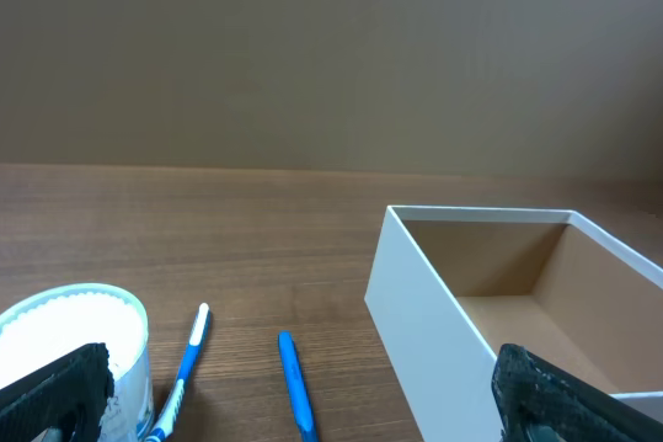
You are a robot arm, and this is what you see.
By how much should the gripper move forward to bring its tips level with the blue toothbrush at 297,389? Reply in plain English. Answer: The approach depth from the fingertips to the blue toothbrush at 297,389 is about 0.124 metres.
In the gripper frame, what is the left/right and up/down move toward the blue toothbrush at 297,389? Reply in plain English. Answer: The alignment correction needed for the blue toothbrush at 297,389 in the gripper frame is 0.005 metres to the left and 0.150 metres down.
